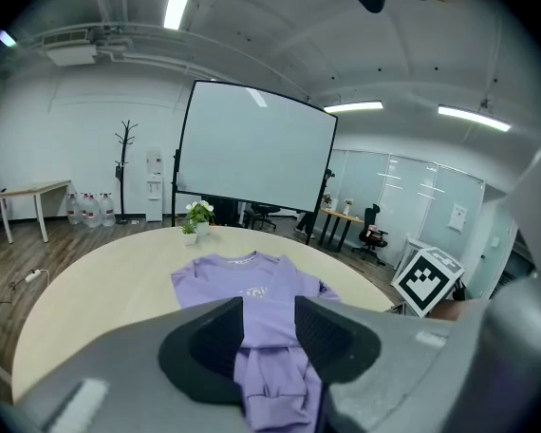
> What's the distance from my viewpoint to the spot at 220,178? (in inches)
Looks like 41.0 in.
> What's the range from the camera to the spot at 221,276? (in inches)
Its depth is about 13.5 in.
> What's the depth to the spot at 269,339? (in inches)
It's about 7.2 in away.
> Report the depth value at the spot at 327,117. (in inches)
Close to 41.5 in.
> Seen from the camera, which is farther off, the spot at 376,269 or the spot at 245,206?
The spot at 245,206 sits farther back.
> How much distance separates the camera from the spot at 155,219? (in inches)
About 87.0 in from the camera.
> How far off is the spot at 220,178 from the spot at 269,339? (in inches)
Estimated: 41.6 in.
